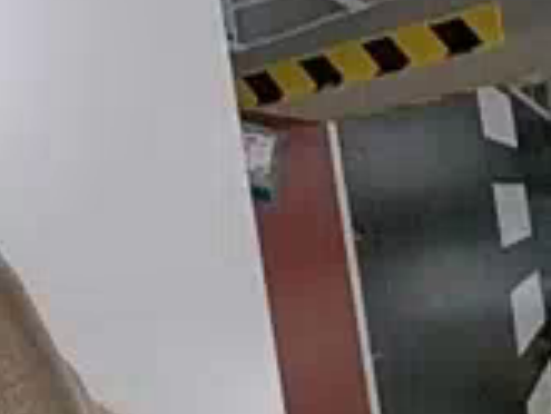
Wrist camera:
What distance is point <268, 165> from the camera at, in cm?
214.3
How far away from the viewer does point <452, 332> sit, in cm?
443.2
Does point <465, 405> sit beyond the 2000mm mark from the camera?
yep
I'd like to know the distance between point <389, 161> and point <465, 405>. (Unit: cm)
168.4
